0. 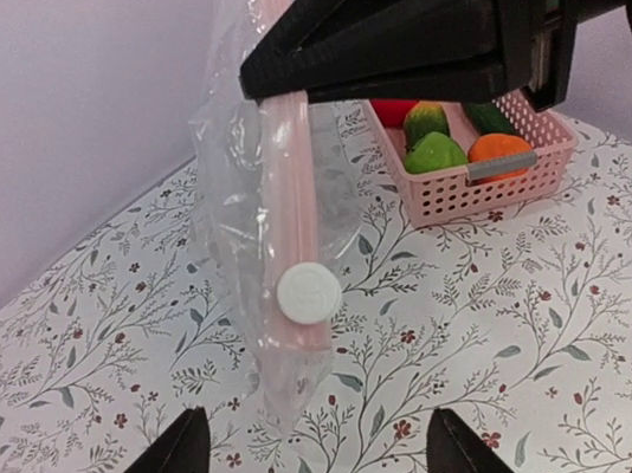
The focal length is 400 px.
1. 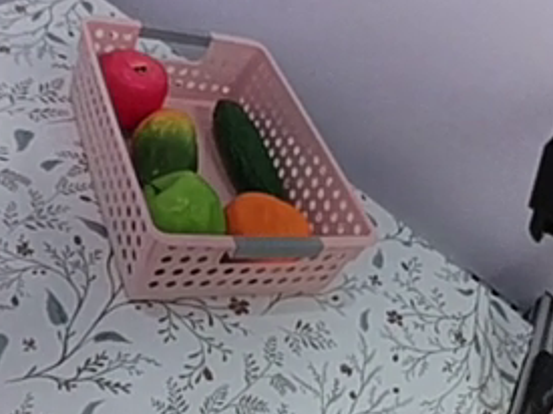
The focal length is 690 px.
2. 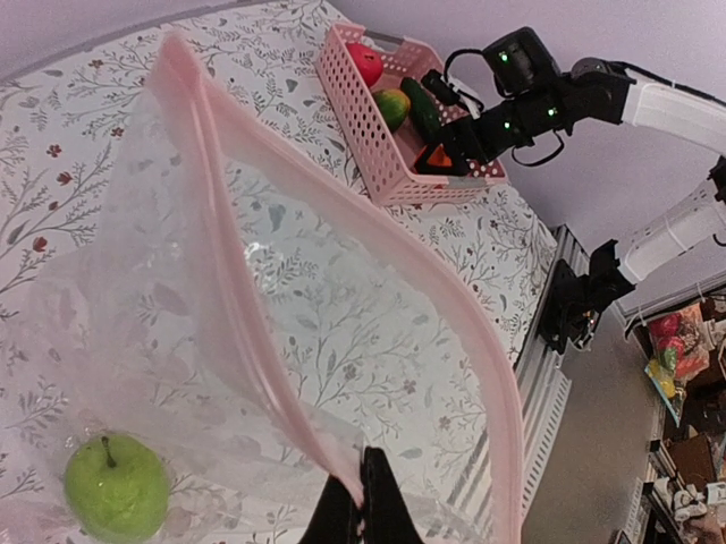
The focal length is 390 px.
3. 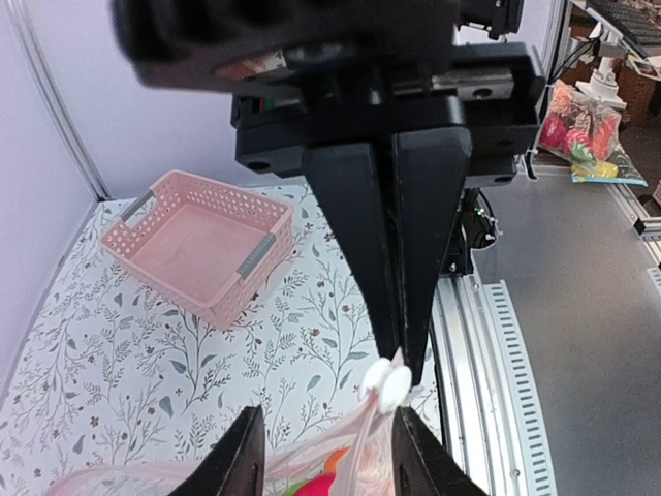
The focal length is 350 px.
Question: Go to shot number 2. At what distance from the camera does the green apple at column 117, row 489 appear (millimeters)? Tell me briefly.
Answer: I'd say 182 mm.

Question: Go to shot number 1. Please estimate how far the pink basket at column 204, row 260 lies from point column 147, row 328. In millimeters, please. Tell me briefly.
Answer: approx 68 mm

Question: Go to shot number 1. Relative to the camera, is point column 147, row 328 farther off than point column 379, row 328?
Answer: no

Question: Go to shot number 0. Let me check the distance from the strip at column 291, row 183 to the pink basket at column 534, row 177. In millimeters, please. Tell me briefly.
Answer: I get 386 mm.

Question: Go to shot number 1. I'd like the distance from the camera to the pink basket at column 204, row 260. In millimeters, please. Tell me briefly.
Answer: Somewhere near 508 mm.

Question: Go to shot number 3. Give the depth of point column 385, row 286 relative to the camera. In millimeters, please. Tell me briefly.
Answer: Roughly 100 mm from the viewpoint.

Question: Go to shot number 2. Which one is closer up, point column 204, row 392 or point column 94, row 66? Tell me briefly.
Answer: Pretty sure it's point column 204, row 392.

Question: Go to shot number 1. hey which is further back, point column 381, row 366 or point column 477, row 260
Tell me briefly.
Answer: My answer is point column 477, row 260.

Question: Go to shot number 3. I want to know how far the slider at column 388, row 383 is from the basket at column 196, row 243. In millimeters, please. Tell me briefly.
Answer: Roughly 569 mm.

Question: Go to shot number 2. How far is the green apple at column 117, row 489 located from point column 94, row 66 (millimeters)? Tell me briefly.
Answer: That's roughly 462 mm.

